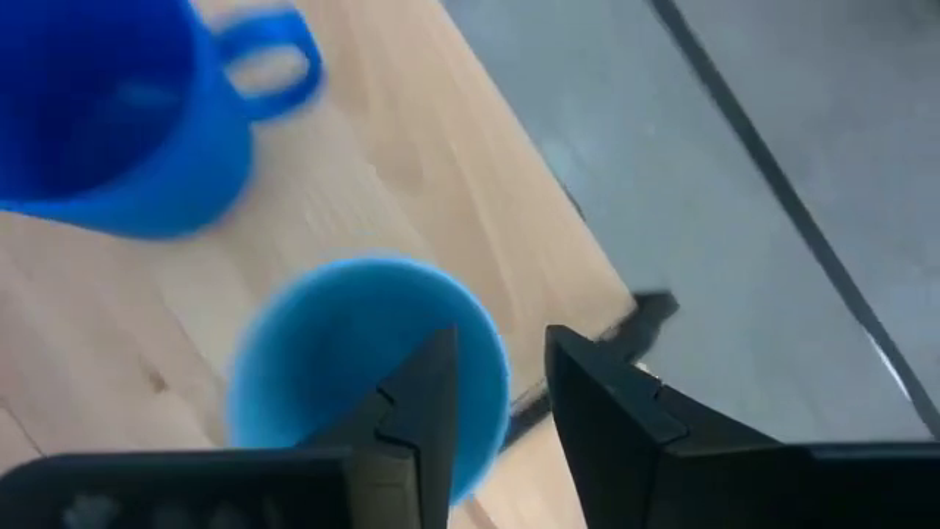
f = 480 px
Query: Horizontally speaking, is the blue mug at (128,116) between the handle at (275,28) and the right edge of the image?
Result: No.
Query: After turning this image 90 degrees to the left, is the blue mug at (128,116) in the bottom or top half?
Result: Bottom.
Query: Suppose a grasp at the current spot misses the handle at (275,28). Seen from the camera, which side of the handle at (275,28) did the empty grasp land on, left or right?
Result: Right.
